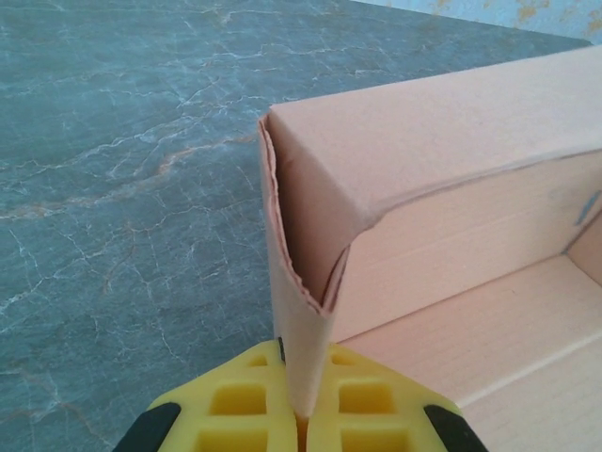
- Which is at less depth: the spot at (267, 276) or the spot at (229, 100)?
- The spot at (267, 276) is closer.
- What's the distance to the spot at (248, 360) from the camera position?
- It's roughly 80 mm from the lens.
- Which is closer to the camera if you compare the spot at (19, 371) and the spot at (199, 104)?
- I'd say the spot at (19, 371).
